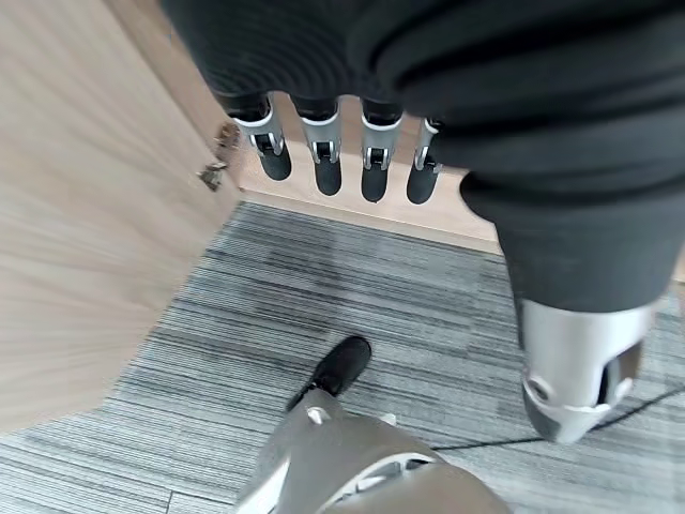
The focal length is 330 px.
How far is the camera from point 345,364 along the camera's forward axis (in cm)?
56.6

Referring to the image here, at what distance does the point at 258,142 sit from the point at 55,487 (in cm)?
72.0

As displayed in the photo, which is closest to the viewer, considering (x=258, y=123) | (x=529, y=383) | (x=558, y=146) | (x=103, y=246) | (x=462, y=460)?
(x=558, y=146)

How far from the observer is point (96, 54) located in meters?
0.258

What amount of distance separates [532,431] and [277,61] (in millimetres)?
671

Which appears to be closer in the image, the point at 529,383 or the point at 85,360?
the point at 529,383

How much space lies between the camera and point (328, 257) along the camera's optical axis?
62.6 centimetres

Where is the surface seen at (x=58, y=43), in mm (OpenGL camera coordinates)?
(-202, 161, -231)

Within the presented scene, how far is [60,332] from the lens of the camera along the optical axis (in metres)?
0.371

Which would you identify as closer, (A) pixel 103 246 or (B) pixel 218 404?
(A) pixel 103 246

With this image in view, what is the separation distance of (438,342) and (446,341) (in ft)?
0.051

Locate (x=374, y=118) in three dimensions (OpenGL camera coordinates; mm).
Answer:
(10, 63, -135)

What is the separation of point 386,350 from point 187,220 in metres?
0.381

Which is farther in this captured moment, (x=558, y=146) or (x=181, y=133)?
(x=181, y=133)

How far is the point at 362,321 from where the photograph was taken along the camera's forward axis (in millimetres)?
604

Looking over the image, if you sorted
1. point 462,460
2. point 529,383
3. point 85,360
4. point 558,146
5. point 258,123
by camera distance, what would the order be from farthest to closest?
1. point 462,460
2. point 85,360
3. point 258,123
4. point 529,383
5. point 558,146

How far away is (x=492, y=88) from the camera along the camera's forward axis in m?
0.048

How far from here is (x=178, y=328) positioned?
23.49 inches

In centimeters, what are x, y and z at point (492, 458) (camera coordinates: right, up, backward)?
(23.8, -30.4, -56.1)

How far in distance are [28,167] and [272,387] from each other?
440 millimetres

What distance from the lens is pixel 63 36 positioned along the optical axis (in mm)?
232

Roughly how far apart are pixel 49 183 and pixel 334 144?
26.4 cm

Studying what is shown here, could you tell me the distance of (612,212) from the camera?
4.6cm
